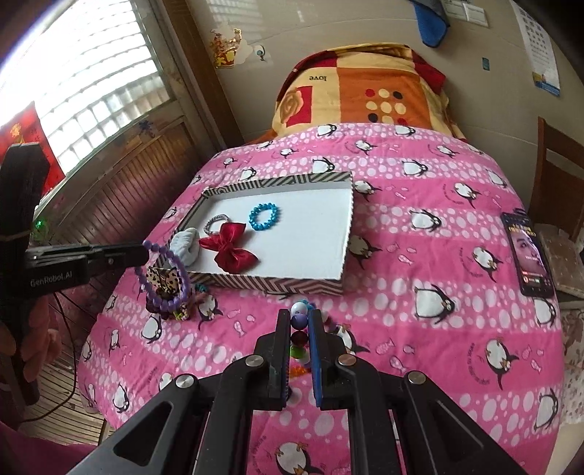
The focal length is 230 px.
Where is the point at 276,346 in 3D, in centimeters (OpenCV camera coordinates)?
(-0.7, 3.5, 8.4)

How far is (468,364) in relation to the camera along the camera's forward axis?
16.6 cm

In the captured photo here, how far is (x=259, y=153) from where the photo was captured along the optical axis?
575 millimetres

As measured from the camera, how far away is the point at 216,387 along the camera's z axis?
6.3 centimetres

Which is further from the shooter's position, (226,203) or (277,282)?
(226,203)

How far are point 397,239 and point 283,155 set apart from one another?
366mm

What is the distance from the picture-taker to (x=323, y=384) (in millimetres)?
66

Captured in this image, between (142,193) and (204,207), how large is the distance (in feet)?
1.030

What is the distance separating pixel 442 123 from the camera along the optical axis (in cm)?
41.9

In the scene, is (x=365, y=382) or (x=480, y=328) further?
(x=480, y=328)

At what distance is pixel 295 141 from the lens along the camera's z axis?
53.5 centimetres

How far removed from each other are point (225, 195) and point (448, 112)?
2.417 feet

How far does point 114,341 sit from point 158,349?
0.471 feet

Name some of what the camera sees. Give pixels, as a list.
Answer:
- multicoloured bead bracelet [299, 322]

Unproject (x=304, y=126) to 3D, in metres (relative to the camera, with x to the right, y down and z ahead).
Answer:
(0.030, -0.366, 0.544)

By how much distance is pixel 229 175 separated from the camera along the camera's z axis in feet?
1.818

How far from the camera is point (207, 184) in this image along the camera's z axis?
0.551m

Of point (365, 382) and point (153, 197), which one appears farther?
point (153, 197)
